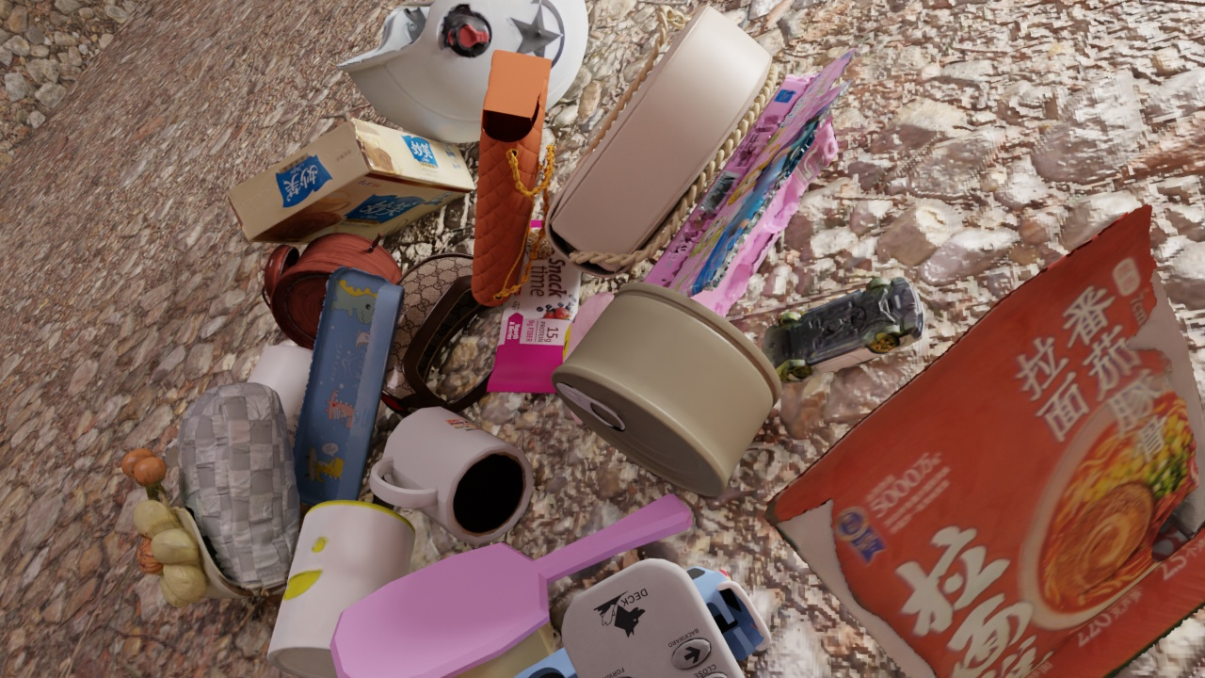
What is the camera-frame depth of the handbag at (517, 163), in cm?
68.3
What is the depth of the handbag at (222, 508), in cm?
69.2
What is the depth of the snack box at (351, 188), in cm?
87.2
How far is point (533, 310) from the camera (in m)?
0.73
